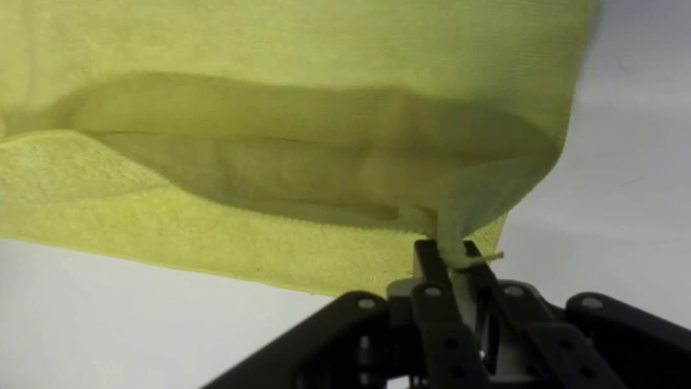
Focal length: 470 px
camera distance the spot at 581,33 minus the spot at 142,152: -5 centimeters.
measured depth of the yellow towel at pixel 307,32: 22 centimeters.
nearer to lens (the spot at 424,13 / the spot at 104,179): The spot at 424,13.
